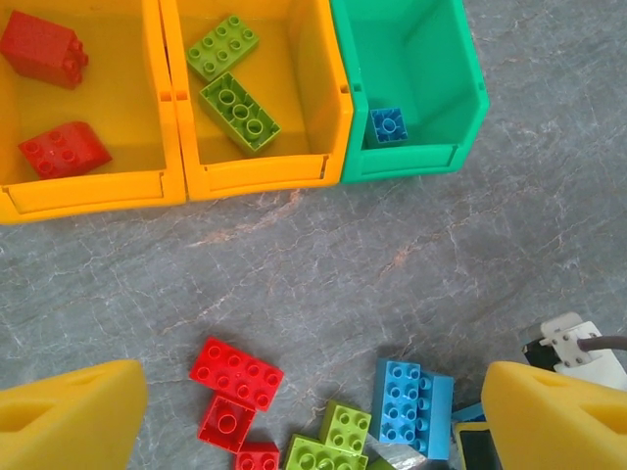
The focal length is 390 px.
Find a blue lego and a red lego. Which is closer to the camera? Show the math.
Blue lego: at (395, 399), depth ≈ 31.0 cm
Red lego: at (42, 49), depth ≈ 26.6 cm
Comparison: 26.6 < 31.0
Closer to the camera: red lego
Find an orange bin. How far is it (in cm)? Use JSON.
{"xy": [295, 75], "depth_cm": 34.9}
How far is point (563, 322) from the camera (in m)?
0.261
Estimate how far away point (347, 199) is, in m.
0.351
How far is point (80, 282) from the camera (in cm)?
28.1
